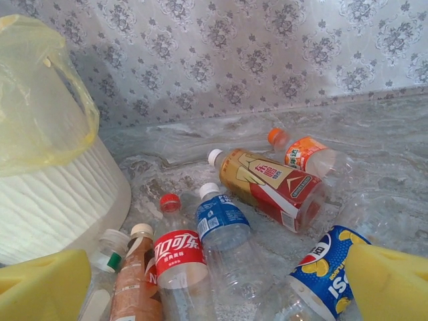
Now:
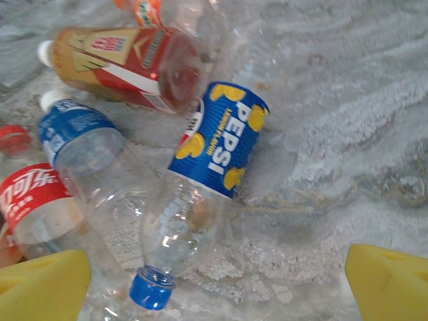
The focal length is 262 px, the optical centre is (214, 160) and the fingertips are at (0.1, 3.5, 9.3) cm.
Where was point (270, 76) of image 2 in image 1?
[378, 233]
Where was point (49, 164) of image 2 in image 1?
[195, 233]
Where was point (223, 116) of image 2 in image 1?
[347, 254]
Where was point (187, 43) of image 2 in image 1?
[323, 189]
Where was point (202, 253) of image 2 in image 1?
out of view
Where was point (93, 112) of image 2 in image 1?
[238, 209]
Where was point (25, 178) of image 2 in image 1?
[181, 238]
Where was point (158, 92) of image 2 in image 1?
[295, 216]
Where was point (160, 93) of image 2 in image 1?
[296, 217]
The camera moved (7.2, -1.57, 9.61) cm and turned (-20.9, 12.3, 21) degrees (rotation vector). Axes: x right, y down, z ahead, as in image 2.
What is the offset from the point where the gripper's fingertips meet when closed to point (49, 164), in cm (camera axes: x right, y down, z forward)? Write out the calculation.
In image 1: (195, 233)
Lens distortion: small
Without the rotation = (195, 233) rotated by (20.9, -12.3, -21) degrees = (149, 150)
Disparity in x = 149 - 49 = 100 px
Pixels from centre = 149 - 214 = -65 px
Depth = (focal length × move right - pixels from centre × move ahead) / disparity = (262 × 7.2 - (-65) × 9.61) / 100 = (1886.4 - (-624.65)) / 100 = 2511.05 / 100 = 25.1 cm
Right of the camera ≈ -16.0 cm
Down from the camera ≈ 0.4 cm
From the fingertips = (right, down, depth) - fingertips = (-16.0, 0.4, 25.1) - (0.1, 3.5, 9.3) = (-16.1, -3.1, 15.8) cm
Is that point where the fingertips would close? no
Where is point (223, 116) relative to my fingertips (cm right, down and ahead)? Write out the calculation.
In image 1: (347, 254)
Lens distortion: small
Without the rotation = (347, 254) rotated by (20.9, -12.3, -21) degrees = (285, 115)
Disparity in x = 285 - 223 = 62 px
Pixels from centre = 285 - 214 = 71 px
Depth = (focal length × move right - pixels from centre × move ahead) / disparity = (262 × 7.2 - 71 × 9.61) / 62 = (1886.4 - 682.31) / 62 = 1204.09 / 62 = 19.4 cm
Right of the camera = (x - centre x) × depth / focal length = (223 - 214) × 19.4 / 262 = 0.7 cm
Down from the camera = (y - centre y) × depth / focal length = (116 - 160) × 19.4 / 262 = -3.3 cm
From the fingertips = (right, down, depth) - fingertips = (0.7, -3.3, 19.4) - (0.1, 3.5, 9.3) = (0.6, -6.8, 10.1) cm
Is that point where the fingertips would close? no
